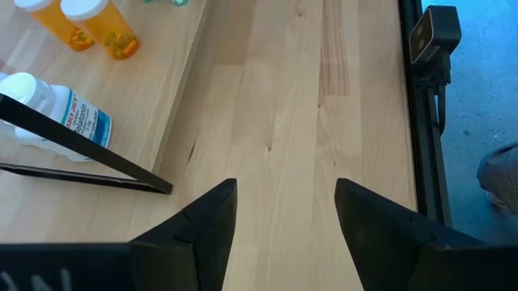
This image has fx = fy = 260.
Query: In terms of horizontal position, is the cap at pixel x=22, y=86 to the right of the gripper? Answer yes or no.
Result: No
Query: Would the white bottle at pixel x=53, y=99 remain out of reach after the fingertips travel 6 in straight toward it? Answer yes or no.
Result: Yes
